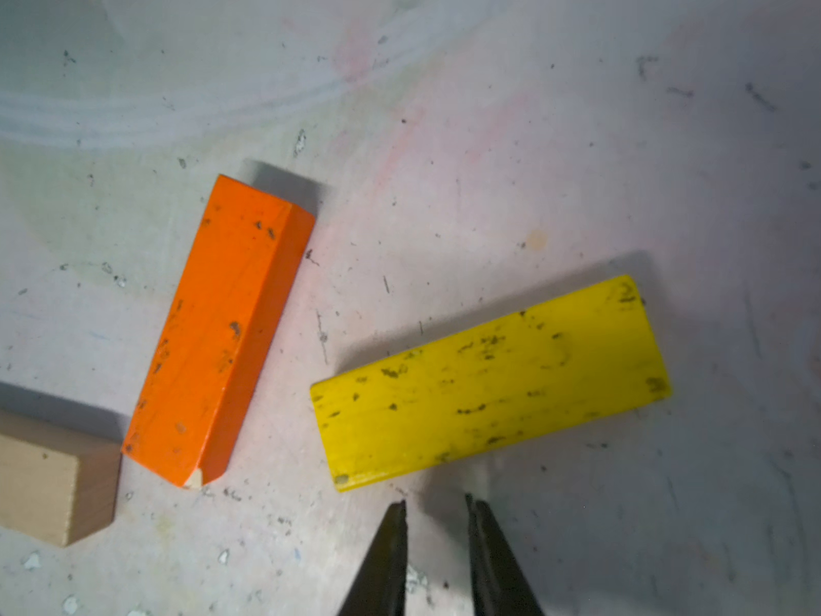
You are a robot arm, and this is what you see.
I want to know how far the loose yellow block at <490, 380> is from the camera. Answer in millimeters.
90
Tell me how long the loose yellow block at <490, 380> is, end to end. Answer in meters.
0.090
